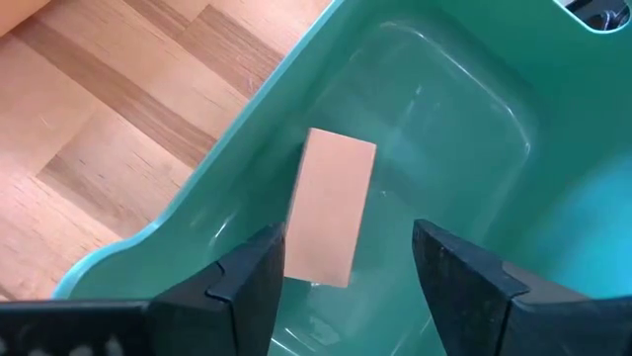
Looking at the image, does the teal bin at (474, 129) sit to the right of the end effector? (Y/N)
Y.
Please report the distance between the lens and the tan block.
13 centimeters.
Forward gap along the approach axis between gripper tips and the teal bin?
8 centimeters.
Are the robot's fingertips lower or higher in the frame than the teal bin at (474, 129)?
Lower.
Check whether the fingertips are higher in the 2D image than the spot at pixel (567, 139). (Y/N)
N.
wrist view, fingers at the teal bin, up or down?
Up.
